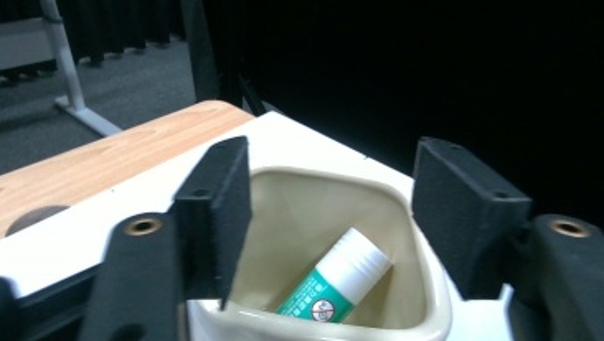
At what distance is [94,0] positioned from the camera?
6.121ft

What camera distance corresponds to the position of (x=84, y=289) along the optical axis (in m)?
0.066

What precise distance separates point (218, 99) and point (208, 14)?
1.000 feet

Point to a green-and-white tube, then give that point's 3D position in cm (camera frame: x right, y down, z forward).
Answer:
(340, 284), at (1.7, 5.0, 15.4)

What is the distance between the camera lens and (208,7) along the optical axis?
1.219 m

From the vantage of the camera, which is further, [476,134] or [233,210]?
[476,134]

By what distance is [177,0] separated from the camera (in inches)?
90.52

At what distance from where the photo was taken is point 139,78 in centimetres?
193.8

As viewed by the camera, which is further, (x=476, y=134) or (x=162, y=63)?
(x=162, y=63)

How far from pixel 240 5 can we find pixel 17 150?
0.983 metres

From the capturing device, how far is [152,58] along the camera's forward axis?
2187 millimetres

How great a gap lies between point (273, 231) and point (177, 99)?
69.61 inches

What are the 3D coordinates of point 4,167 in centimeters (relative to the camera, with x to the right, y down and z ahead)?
(-104.1, -1.1, 124.7)

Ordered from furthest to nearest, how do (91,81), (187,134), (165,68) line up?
(165,68) > (91,81) > (187,134)

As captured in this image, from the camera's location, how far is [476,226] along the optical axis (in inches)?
3.21

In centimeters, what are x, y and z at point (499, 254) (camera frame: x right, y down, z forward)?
(4.6, 2.0, 8.2)

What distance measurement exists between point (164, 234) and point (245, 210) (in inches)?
1.38

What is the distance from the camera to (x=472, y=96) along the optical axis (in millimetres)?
703
